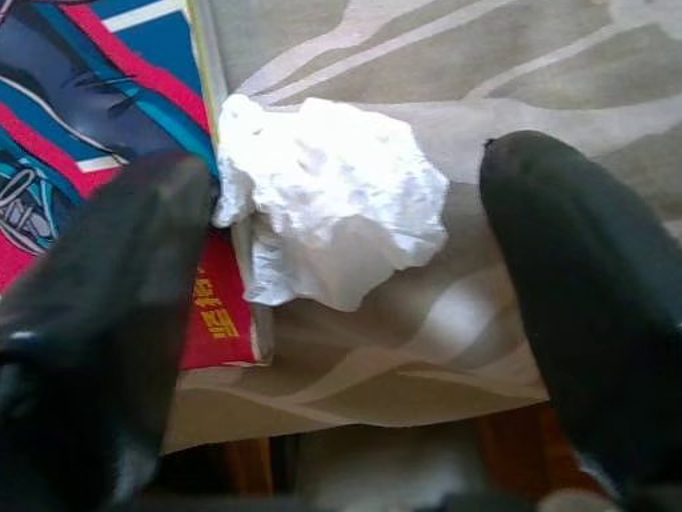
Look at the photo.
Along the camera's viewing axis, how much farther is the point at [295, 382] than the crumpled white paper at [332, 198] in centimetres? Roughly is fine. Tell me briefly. Around 4 centimeters, I think.
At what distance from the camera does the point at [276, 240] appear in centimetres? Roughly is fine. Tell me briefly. The camera is 10 centimeters from the point at [276, 240].
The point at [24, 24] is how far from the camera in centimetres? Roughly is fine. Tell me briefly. 10 centimeters from the camera.
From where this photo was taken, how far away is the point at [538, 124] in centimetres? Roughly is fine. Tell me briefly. That's 10 centimeters.
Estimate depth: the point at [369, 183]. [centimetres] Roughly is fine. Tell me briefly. I'd estimate 10 centimeters.
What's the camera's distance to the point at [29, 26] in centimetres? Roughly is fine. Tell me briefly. About 10 centimeters from the camera.
